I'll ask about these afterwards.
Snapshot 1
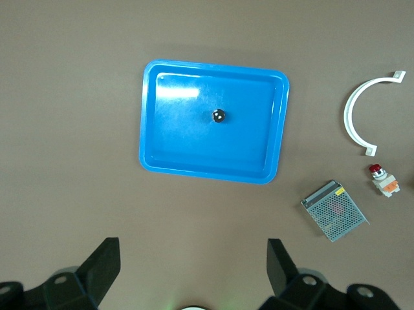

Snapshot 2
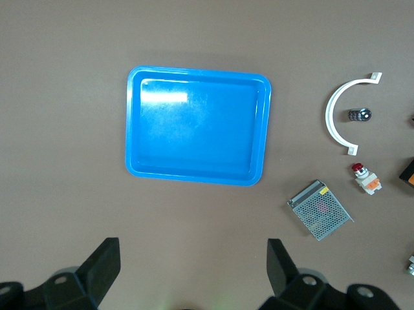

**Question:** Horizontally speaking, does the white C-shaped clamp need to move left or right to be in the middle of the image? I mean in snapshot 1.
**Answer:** Left.

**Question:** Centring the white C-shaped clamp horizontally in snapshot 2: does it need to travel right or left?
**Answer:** Left.

